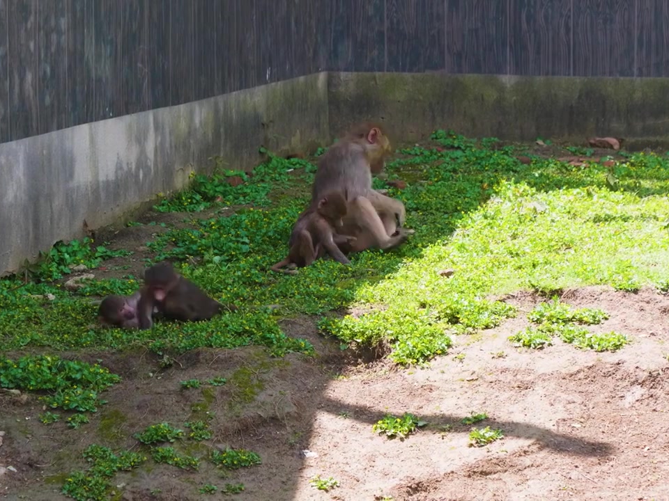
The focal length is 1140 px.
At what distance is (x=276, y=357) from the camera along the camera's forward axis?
7230 mm

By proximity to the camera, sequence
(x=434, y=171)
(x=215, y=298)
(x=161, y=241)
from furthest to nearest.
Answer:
(x=434, y=171) → (x=161, y=241) → (x=215, y=298)

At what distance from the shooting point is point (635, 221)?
1011cm

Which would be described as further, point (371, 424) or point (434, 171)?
point (434, 171)

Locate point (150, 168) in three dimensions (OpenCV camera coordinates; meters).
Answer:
(-1.91, -0.85, 11.71)

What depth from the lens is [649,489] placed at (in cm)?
563

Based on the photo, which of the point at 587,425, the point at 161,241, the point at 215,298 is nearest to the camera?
the point at 587,425

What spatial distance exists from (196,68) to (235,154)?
1.56 m

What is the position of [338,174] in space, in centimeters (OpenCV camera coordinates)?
(3, -70, 1037)

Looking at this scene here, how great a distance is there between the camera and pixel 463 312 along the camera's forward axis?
306 inches

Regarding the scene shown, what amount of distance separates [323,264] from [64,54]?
294cm

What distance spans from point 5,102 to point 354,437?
13.9 feet

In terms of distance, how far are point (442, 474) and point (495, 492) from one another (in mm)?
312

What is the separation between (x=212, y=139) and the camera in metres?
13.2

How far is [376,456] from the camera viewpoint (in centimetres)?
624

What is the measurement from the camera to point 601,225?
397 inches

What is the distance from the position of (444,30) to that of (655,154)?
333 centimetres

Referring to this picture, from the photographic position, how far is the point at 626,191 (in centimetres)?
1184

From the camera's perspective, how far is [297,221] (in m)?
10.1

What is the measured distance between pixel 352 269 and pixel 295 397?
262 cm

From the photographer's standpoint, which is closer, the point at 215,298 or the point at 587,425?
the point at 587,425

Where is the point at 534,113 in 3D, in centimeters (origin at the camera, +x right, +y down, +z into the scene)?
(276, -191, 1586)
